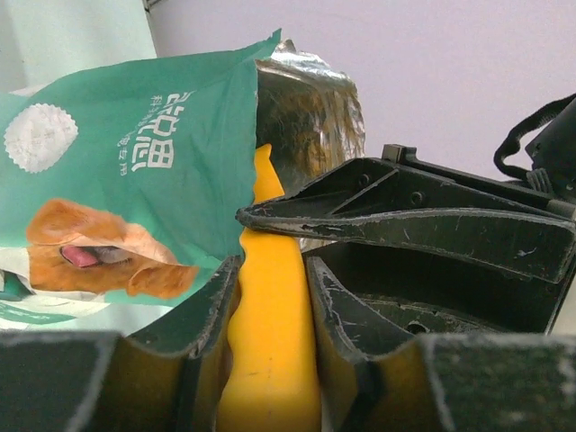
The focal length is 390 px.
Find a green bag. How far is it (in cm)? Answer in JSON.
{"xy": [75, 188], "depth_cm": 20.9}
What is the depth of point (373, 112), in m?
0.711
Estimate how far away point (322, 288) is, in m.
0.108
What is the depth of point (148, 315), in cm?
57.7
